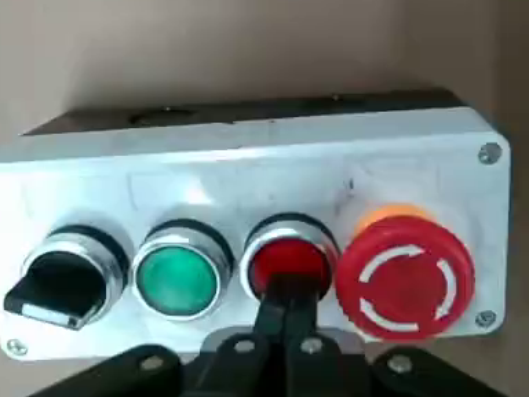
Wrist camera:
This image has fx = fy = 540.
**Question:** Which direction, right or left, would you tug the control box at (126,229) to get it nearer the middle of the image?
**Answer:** right

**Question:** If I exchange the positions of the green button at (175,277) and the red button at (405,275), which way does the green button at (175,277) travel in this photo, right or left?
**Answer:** right

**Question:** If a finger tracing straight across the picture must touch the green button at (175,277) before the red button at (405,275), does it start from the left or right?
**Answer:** left

